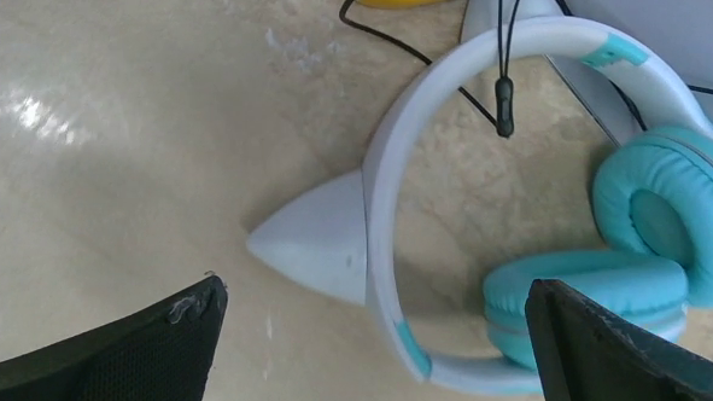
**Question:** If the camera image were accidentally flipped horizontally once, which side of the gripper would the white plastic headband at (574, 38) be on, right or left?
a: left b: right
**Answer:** a

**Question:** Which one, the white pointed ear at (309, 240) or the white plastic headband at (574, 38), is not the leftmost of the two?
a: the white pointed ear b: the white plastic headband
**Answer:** b

